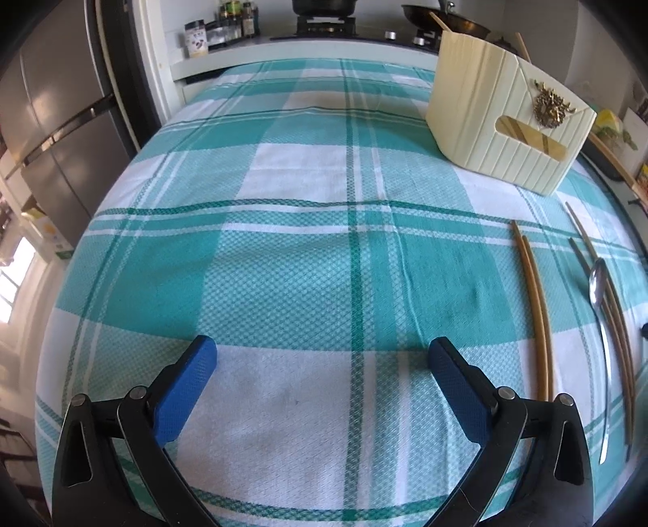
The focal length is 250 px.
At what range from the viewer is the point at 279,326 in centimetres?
11.6

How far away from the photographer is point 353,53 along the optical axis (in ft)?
1.399

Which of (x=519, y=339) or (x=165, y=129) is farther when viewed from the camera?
(x=165, y=129)

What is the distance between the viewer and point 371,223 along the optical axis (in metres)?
0.152

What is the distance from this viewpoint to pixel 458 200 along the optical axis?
0.558 ft

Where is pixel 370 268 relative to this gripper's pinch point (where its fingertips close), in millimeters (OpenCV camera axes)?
(27, -35, 4)

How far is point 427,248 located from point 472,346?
6.5cm

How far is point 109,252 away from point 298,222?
5.89 inches

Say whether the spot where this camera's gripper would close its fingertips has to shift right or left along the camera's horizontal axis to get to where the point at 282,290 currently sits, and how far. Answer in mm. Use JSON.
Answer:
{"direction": "left", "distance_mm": 20}

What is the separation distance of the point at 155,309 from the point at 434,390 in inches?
6.01

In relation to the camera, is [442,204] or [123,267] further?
[442,204]

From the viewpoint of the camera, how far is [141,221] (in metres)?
0.156

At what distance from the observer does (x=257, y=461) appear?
0.081 m

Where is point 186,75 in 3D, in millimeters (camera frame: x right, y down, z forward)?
(-350, -497, 429)

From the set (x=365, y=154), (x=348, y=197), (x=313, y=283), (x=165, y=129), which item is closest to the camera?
(x=313, y=283)

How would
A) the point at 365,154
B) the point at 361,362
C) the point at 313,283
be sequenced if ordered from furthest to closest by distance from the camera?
the point at 365,154 > the point at 313,283 > the point at 361,362

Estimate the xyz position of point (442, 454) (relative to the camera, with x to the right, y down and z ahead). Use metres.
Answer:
(0.055, 0.085, 0.081)

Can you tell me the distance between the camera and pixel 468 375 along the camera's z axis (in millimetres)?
73

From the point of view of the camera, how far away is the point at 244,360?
0.107 meters

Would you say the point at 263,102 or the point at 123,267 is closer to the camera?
the point at 123,267

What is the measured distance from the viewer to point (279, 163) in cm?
18.8

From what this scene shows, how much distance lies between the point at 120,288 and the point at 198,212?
77 millimetres

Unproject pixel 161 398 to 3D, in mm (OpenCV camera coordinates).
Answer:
(-53, 43, 62)

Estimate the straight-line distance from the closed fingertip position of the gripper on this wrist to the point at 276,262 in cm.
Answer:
4.6

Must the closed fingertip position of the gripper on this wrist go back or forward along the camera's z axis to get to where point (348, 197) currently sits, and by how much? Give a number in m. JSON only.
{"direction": "forward", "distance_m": 0.036}

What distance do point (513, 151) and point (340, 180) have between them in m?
0.170

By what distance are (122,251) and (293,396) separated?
0.514ft
